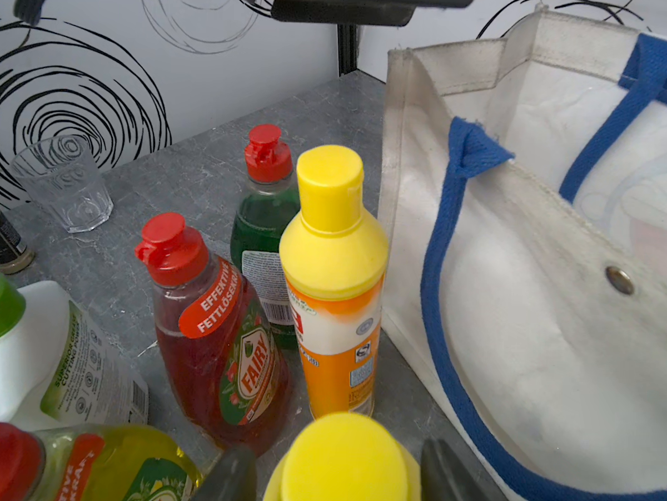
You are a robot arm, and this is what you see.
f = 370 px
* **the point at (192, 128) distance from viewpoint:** 69.8 centimeters
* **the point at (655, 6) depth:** 40.7 centimeters
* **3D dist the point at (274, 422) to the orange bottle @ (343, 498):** 24.4 centimeters
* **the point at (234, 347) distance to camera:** 23.7 centimeters
